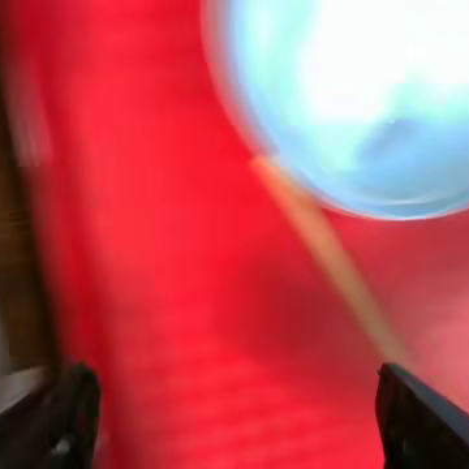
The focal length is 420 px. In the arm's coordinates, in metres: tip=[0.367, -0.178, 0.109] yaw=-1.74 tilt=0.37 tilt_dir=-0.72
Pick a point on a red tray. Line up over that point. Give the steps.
Red tray: at (205, 319)
Where the gripper would land: (191, 271)
Offset right in the image ≈ 0.007 m
Offset up in the image ≈ -0.025 m
Image right, in the arm's axes = (cos(yaw), sin(yaw)) = (cos(-1.74), sin(-1.74)) = (-0.168, -0.986)
Image up, in the arm's axes = (-sin(yaw), cos(yaw)) = (0.986, -0.168)
Move = offset right * image right + offset up * image up = 0.007 * (-0.168, -0.986) + (-0.025) * (0.986, -0.168) = (-0.026, -0.003) m
Target = tip + move = (0.367, -0.178) + (-0.026, -0.003) = (0.341, -0.181) m
Length of the move = sqrt((-0.026)^2 + (-0.003)^2) = 0.026 m
Lined up already (within 0.02 m)? 0.026 >= 0.02, so no
